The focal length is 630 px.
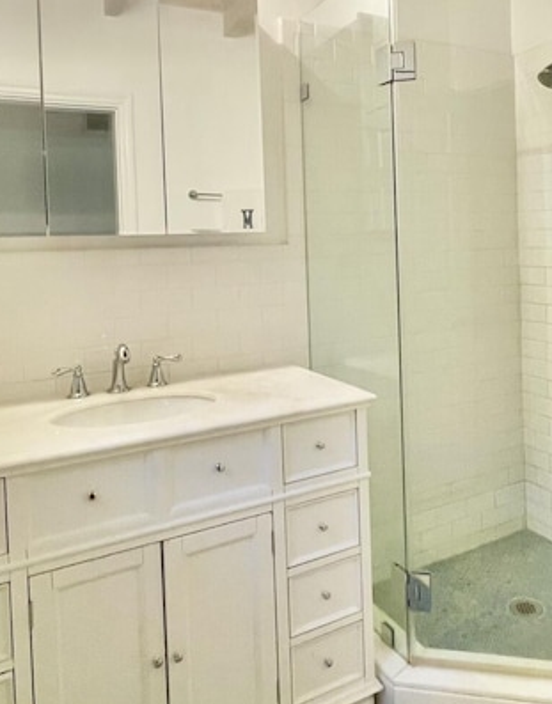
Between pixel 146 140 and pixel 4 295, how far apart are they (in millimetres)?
580

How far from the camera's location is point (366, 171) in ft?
6.54

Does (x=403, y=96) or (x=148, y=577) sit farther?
(x=403, y=96)

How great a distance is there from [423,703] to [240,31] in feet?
6.62

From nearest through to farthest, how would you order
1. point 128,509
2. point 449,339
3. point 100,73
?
point 128,509
point 100,73
point 449,339

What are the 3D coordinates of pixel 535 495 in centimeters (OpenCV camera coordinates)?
(104, 56, 242)

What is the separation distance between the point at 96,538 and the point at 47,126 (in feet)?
3.54

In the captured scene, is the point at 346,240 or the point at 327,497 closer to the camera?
the point at 327,497

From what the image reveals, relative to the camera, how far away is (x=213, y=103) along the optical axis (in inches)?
75.6

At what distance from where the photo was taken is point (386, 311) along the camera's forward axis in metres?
2.00

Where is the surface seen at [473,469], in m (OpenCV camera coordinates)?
(0.77, 0.44, 2.37)

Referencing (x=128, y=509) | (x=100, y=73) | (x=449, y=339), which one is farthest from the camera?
(x=449, y=339)

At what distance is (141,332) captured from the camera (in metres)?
1.94

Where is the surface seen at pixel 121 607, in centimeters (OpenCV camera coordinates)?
(-32, 55, 147)

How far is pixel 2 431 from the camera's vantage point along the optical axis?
154cm

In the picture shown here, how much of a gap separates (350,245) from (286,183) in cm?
31

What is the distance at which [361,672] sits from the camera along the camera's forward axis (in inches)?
69.0

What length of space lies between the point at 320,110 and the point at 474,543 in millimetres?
1687

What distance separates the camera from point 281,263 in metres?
2.12

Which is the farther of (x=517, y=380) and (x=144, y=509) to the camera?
(x=517, y=380)

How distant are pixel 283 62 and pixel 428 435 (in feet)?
4.49

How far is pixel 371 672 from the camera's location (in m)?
1.77

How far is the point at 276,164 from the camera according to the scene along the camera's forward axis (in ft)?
6.82
